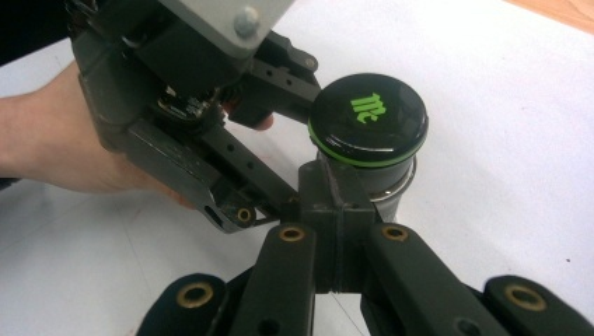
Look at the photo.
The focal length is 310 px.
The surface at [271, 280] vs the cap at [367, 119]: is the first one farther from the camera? no
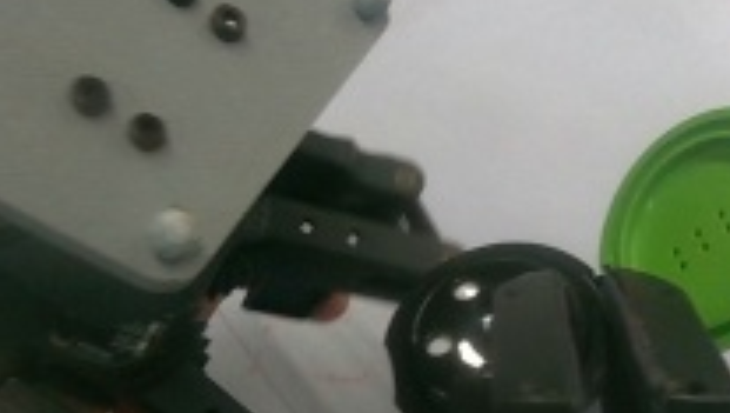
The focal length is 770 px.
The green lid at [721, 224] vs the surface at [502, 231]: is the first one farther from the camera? no
